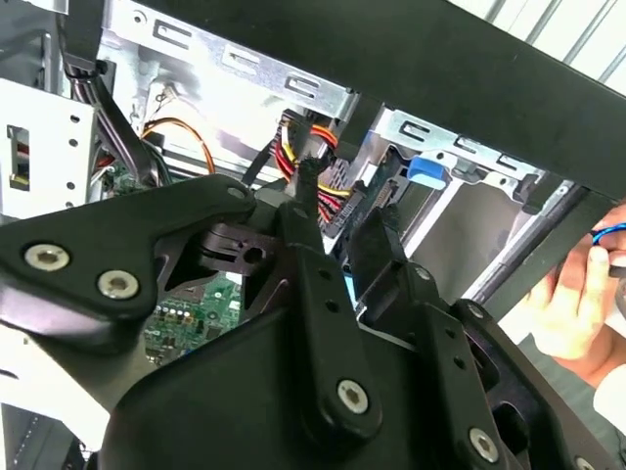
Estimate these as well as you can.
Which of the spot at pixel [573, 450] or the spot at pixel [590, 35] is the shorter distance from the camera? The spot at pixel [573, 450]
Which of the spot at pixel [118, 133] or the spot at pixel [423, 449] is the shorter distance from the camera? The spot at pixel [423, 449]
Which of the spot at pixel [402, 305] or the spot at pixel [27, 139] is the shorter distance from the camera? The spot at pixel [402, 305]
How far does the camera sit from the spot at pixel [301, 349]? 7.2 centimetres
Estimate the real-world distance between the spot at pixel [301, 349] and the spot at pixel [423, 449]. 2.8 centimetres
